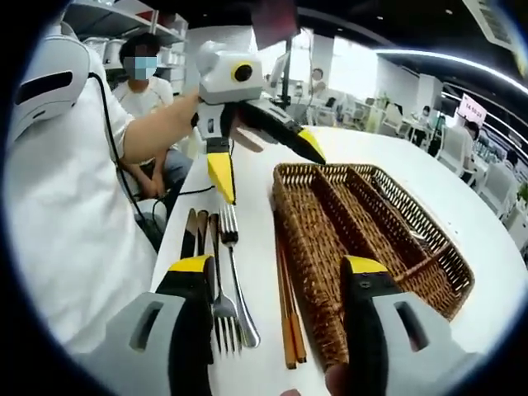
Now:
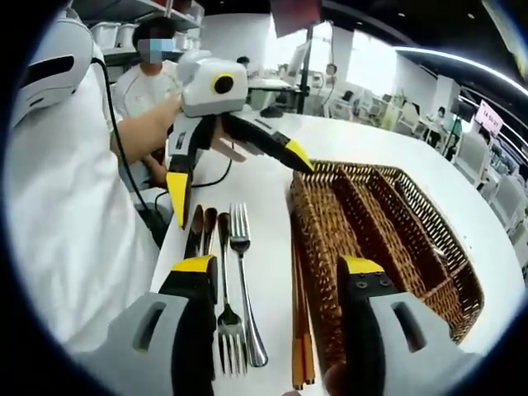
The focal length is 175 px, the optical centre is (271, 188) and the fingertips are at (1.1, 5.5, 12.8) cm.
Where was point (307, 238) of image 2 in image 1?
[287, 230]
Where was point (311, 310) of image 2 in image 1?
[296, 292]
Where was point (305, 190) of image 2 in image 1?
[284, 189]
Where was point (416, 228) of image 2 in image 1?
[391, 216]
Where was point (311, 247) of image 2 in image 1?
[291, 237]
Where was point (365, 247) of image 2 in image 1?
[343, 235]
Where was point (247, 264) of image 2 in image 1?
[237, 256]
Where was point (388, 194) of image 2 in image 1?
[365, 189]
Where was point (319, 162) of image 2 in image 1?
[297, 165]
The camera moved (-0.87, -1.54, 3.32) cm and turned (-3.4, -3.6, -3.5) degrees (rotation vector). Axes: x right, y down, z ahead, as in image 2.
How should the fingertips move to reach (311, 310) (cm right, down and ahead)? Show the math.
In image 1: (296, 292)
Lens distortion: too large to triangulate
Depth: about 14.4 cm
Right of the camera: about 4.0 cm
Down from the camera: about 12.5 cm
Offset = (right, down, depth) - fingertips = (4.0, 12.5, 14.4) - (1.1, 5.5, 12.8) = (2.9, 7.0, 1.6) cm
Would the fingertips close on that exact spot? no
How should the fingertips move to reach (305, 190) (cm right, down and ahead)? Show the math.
In image 1: (284, 189)
Lens distortion: small
With the camera's turn undone = (284, 189) rotated by (3.4, 3.6, 3.5) degrees = (295, 180)
Shift in x = 295 - 305 = -10 px
Pixels from centre = 295 - 271 = 24 px
Depth = (focal length * move right - pixels from centre * move ahead) / shift = (175 * (-0.87) - 24 * 3.32) / (-10) = (-152.25 - 79.68) / (-10) = -231.93 / (-10) = 23.2 cm
Right of the camera = (x - centre x) * depth / focal length = (305 - 271) * 23.2 / 175 = 4.5 cm
Down from the camera = (y - centre y) * depth / focal length = (190 - 188) * 23.2 / 175 = 0.3 cm
Offset = (right, down, depth) - fingertips = (4.5, 0.3, 23.2) - (1.1, 5.5, 12.8) = (3.4, -5.2, 10.4) cm
Would the fingertips close on that exact spot? no
